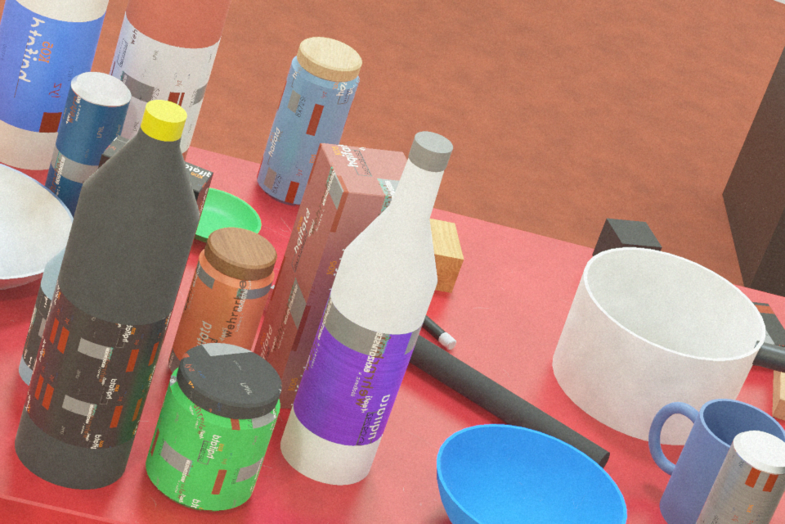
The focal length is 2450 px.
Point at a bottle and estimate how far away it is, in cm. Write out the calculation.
Position in the image: (369, 329)
Edge pixels: (330, 291), (422, 322)
Size in the image = √((422 − 330)² + (322 − 291)²) = 97 px
True size ≈ 7.5 cm
Distance from the camera = focal length × true size / size in the image = 2450 × 7.5 / 97 = 189.4 cm
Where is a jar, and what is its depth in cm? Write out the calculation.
Position in the image: (308, 115)
Edge pixels: (284, 203), (335, 40)
Size in the image = √((335 − 284)² + (203 − 40)²) = 171 px
True size ≈ 16.1 cm
Distance from the camera = focal length × true size / size in the image = 2450 × 16.1 / 171 = 230.7 cm
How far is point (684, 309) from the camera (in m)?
2.261
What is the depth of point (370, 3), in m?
4.778
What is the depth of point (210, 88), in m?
4.296
